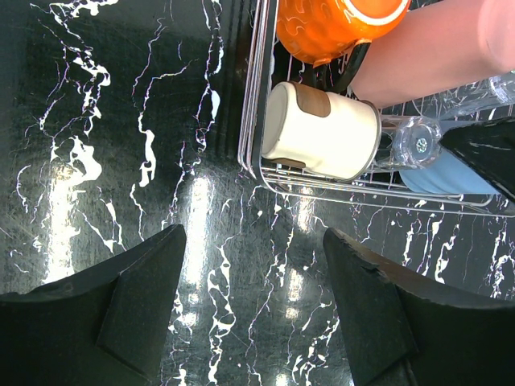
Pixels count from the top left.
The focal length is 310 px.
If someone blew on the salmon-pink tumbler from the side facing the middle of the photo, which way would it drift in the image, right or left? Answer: right
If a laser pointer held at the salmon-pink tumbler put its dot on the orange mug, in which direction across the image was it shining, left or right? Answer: left
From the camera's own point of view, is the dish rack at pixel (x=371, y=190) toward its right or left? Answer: right
